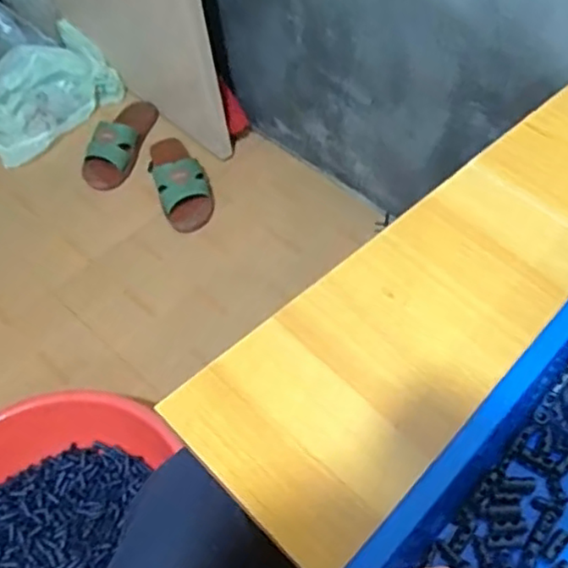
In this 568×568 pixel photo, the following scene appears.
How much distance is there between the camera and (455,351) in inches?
16.16

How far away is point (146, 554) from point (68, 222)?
0.826m

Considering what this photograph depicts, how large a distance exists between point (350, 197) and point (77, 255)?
489mm

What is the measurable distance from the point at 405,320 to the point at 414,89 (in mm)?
595

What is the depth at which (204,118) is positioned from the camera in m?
1.244

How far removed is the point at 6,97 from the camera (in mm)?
1347

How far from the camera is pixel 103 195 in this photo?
121.9cm

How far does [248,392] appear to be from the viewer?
40.1cm

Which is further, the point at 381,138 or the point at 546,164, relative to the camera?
the point at 381,138

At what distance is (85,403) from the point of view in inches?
34.26

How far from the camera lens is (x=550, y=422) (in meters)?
0.360

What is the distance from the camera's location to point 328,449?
0.378 metres

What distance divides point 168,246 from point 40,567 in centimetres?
55.1

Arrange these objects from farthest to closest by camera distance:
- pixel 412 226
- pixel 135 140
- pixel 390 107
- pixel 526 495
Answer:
pixel 135 140, pixel 390 107, pixel 412 226, pixel 526 495

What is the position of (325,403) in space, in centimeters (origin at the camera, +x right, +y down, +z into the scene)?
(2.5, 7.3, 39.6)

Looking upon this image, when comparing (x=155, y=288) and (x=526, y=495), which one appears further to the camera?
(x=155, y=288)

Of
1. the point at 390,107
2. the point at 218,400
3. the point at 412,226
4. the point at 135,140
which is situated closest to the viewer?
the point at 218,400

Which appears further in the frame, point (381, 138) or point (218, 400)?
point (381, 138)

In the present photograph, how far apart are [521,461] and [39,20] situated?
137.9 centimetres

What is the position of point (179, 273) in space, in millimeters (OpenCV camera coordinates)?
(-177, -15, 1138)

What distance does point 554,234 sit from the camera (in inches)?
17.94

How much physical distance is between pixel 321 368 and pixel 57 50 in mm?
1150

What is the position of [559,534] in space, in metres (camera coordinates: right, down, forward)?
(0.145, 0.132, 0.329)
